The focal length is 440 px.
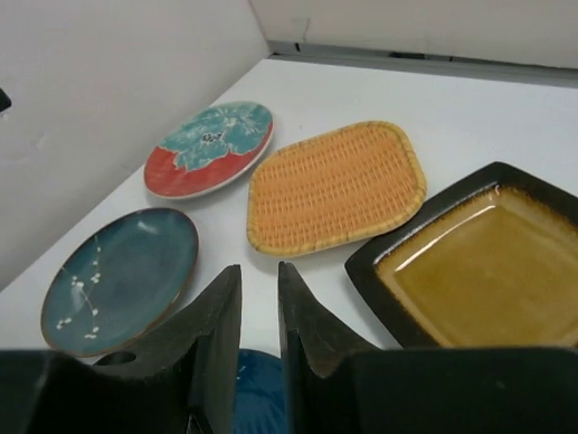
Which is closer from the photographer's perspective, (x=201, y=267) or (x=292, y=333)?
(x=292, y=333)

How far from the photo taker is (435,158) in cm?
50.7

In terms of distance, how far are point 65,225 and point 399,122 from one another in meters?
0.544

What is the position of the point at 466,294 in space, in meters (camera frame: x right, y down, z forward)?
(0.150, 0.065, 0.376)

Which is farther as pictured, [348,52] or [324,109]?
[348,52]

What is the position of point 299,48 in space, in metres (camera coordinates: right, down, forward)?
(0.019, -0.316, 0.830)

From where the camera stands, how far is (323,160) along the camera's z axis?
553 mm

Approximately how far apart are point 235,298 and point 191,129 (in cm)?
64.0

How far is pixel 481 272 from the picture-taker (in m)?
0.385

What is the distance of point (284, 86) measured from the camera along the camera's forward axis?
0.742m

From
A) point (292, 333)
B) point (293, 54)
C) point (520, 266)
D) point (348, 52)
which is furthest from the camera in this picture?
point (293, 54)

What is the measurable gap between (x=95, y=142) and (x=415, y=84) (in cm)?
50.1

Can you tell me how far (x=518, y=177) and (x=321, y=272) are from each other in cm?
20.7

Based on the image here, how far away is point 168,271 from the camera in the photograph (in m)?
0.517

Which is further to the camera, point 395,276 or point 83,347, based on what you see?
point 83,347

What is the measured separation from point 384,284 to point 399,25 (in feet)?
1.437

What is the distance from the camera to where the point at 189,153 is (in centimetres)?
68.3

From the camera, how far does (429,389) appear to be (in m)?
0.032

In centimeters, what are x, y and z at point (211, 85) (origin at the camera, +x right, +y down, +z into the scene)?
(-14.4, -24.5, 82.1)

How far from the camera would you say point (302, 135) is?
627mm

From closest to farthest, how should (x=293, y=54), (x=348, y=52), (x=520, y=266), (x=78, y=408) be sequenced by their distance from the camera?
1. (x=78, y=408)
2. (x=520, y=266)
3. (x=348, y=52)
4. (x=293, y=54)

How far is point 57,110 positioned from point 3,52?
101 millimetres

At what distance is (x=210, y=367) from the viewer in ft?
0.254
